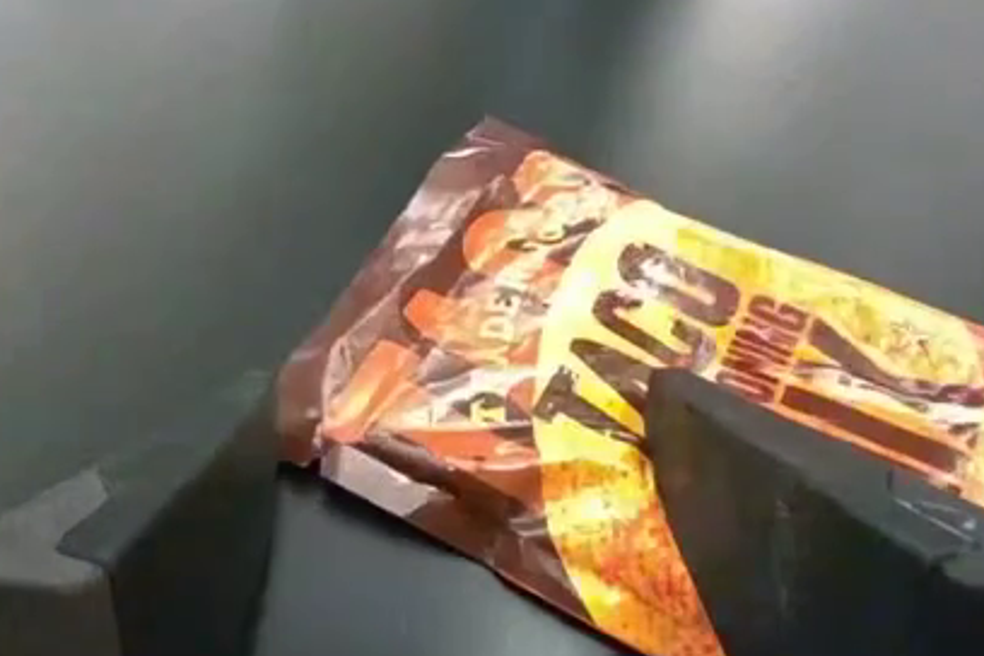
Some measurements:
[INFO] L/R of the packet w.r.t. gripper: Right
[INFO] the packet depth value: 12 centimeters
